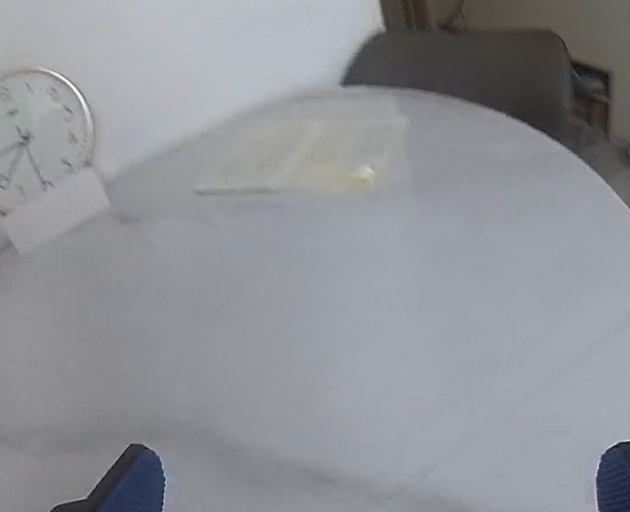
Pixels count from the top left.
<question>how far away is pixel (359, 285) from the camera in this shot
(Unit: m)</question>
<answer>Depth: 0.560 m.</answer>
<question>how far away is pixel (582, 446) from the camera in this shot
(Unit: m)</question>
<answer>Depth: 0.351 m.</answer>
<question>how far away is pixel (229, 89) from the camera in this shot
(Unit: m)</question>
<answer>Depth: 0.982 m.</answer>
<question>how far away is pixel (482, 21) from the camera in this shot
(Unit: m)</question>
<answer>Depth: 2.369 m.</answer>
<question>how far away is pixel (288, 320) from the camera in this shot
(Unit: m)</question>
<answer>Depth: 0.546 m.</answer>
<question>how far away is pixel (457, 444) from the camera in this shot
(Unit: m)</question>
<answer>Depth: 0.386 m.</answer>
